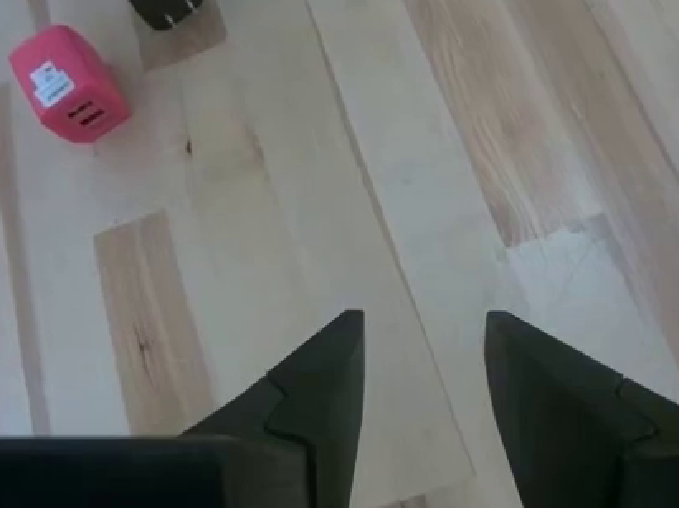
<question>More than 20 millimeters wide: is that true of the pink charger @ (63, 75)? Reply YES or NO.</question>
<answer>YES.</answer>
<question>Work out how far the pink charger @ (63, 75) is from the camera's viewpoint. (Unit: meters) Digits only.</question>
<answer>0.239</answer>
